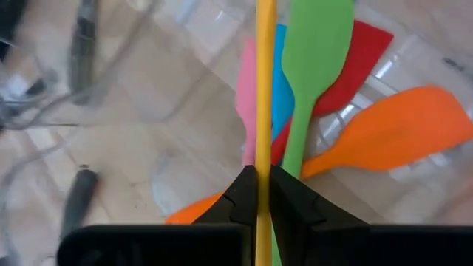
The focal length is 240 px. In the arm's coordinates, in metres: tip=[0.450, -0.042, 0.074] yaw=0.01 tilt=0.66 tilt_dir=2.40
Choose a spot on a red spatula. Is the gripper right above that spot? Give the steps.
Red spatula: at (372, 39)
Where the gripper would land: (286, 168)
Offset right in the image ~ 0.048 m
Offset up in the image ~ 0.078 m
Image right, in the arm's axes = (cos(yaw), sin(yaw)) = (cos(0.01), sin(0.01)) = (1.000, 0.010)
Image up, in the arm's axes = (-sin(yaw), cos(yaw)) = (-0.010, 1.000)
Move = offset right * image right + offset up * image up = 0.048 * (1.000, 0.010) + 0.078 * (-0.010, 1.000) = (0.047, 0.078) m
New position = tip + move = (0.450, -0.042) + (0.047, 0.078) = (0.497, 0.036) m
Length of the move = sqrt(0.047**2 + 0.078**2) = 0.091 m
Lined up (within 0.02 m)? 0.091 >= 0.02, so no
